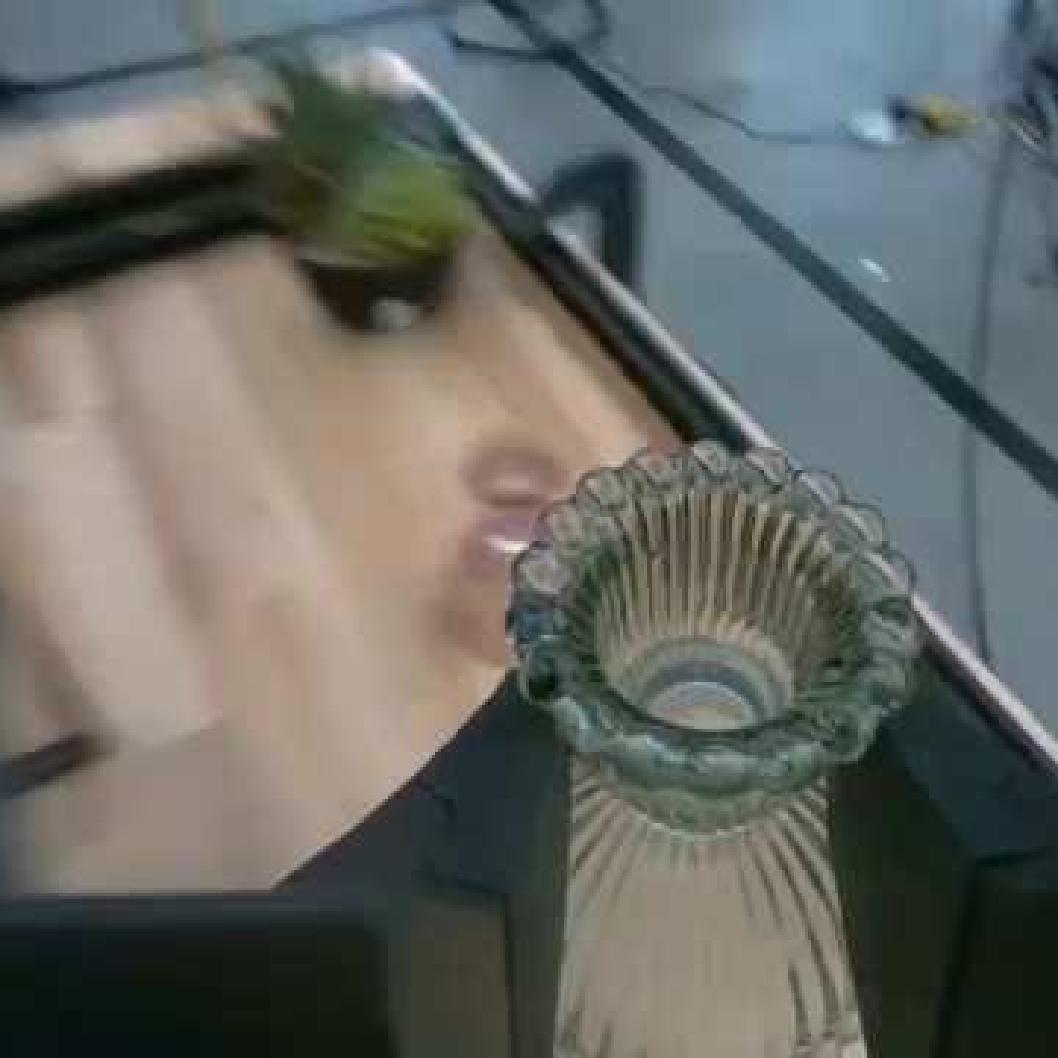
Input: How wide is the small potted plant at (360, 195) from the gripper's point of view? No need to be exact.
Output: 9 cm
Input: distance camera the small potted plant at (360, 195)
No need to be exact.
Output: 49 cm
